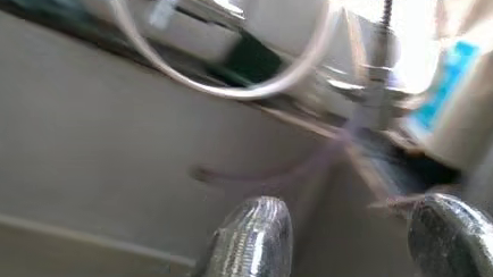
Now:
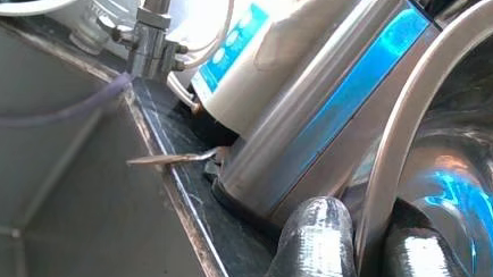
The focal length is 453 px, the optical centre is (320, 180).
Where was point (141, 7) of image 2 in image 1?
[364, 65]
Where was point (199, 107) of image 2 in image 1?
[413, 149]
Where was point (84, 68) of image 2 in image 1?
[310, 129]
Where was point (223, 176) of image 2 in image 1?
hidden
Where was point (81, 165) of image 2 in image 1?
[316, 215]
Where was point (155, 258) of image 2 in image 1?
out of view
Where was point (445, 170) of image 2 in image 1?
out of view
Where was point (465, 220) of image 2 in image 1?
out of view
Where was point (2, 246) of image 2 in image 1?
out of view
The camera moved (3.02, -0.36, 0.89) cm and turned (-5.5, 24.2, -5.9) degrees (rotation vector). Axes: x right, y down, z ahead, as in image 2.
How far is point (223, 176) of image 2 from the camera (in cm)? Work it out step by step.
Same point in image 1: hidden, so can't triangulate
Estimated depth ≈ 40.4 cm
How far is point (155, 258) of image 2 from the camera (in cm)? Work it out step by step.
Same point in image 1: out of view, so can't triangulate
Estimated depth ≈ 35.2 cm
